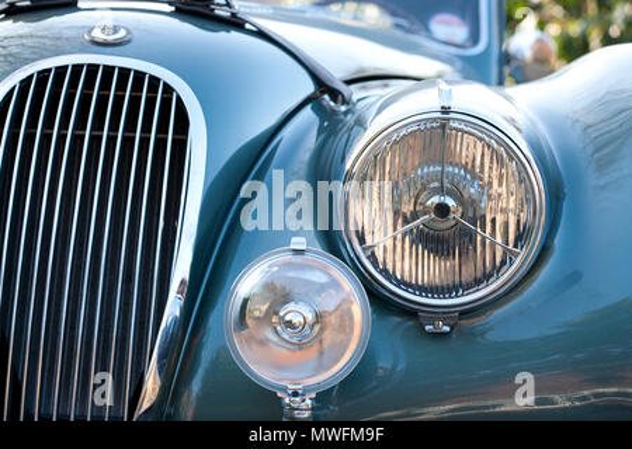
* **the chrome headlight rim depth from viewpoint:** 121 cm
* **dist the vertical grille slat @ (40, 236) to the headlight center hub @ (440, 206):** 41 cm
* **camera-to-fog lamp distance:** 116 cm
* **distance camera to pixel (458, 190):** 122 cm
